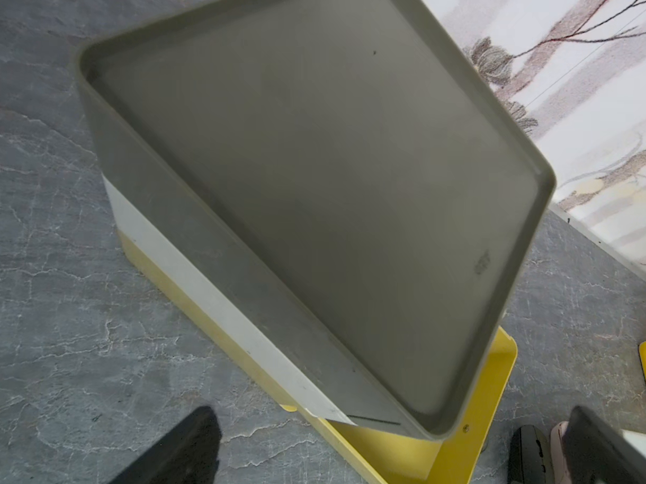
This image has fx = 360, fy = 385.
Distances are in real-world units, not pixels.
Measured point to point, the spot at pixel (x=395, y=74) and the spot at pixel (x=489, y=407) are 32.2 cm apart.
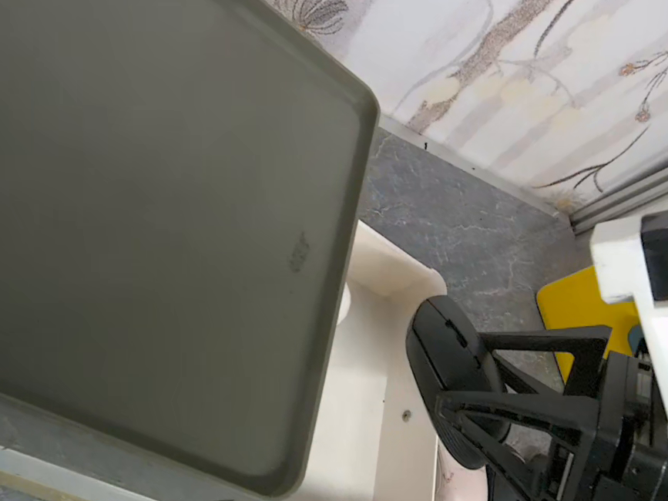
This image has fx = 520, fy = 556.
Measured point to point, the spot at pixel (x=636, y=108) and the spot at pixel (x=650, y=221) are 61.6 cm apart.
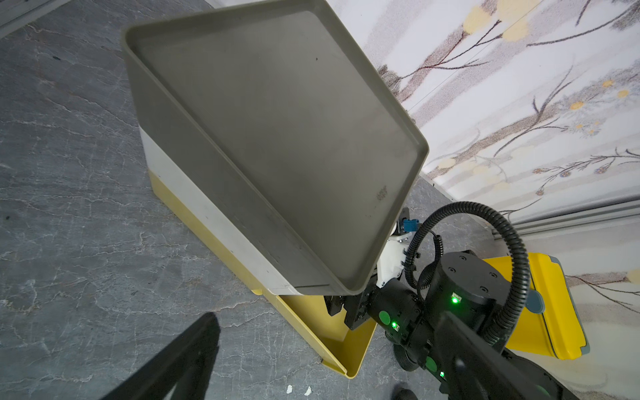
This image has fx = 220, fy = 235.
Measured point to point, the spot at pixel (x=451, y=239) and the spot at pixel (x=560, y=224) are 39.7 cm apart.
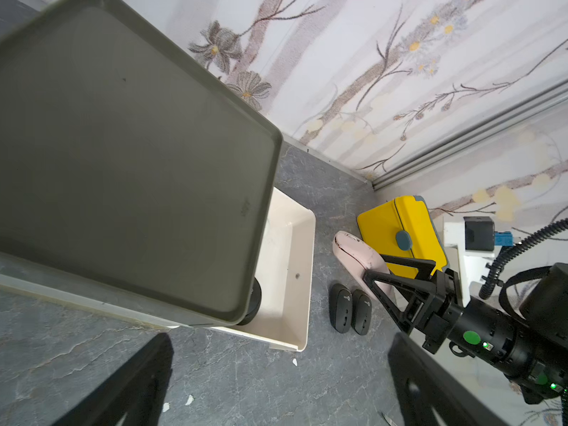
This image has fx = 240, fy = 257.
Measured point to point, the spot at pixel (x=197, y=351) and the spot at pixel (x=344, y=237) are 26.0 cm apart.
